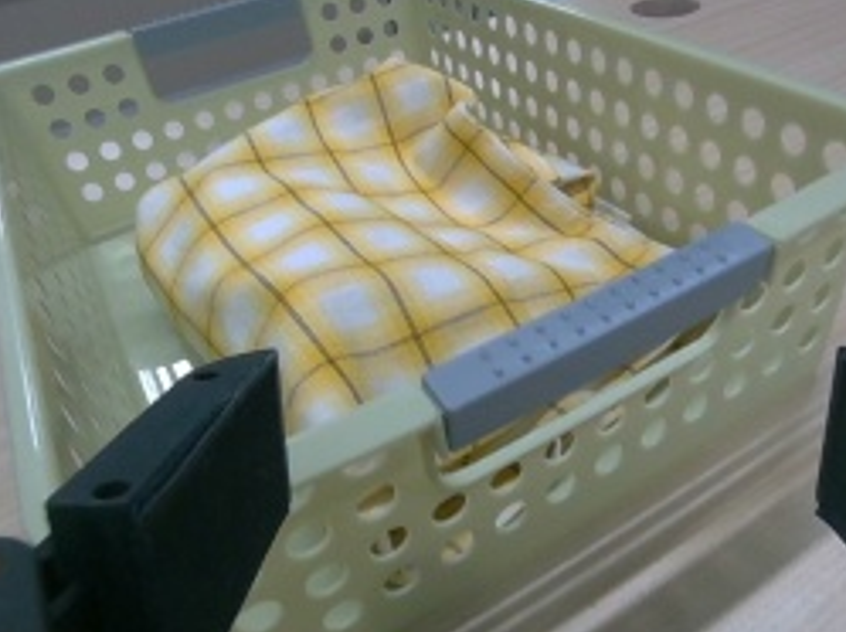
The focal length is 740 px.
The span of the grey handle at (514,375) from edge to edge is 1.4 cm.
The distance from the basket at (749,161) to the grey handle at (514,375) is 14.1 cm.
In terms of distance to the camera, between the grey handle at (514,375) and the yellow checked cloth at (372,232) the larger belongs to the yellow checked cloth.
